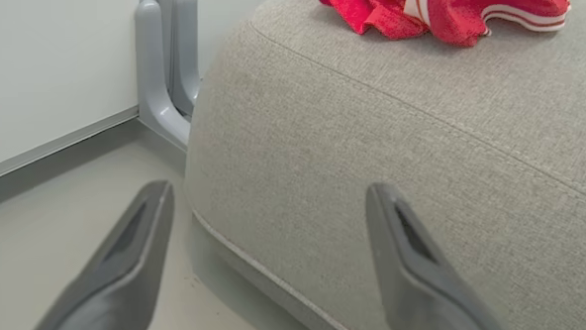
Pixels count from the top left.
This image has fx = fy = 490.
[request] The spot at pixel (236, 290) and the spot at pixel (139, 120): which one is nearer to the camera?
A) the spot at pixel (236, 290)
B) the spot at pixel (139, 120)
[reply] A
[request] What's the camera depth reading for the spot at pixel (534, 236)?
A) 31.5cm
B) 62.8cm
[reply] A
[request] what depth is the spot at pixel (100, 197) at
A) 107.2cm
B) 36.3cm
C) 62.4cm
[reply] C
[request] how far away is the spot at pixel (344, 200) from the camera in this shot
A) 38.0cm
B) 18.9cm
C) 9.4cm
[reply] A
[request] What's nearer the camera in this picture, the spot at pixel (426, 74) or the spot at pixel (46, 98)?
A) the spot at pixel (46, 98)
B) the spot at pixel (426, 74)
[reply] B
[request] How far does the spot at pixel (46, 98) sit from the spot at pixel (100, 197)?
A) 10.1cm
B) 28.2cm
C) 20.0cm
D) 14.2cm
[reply] D
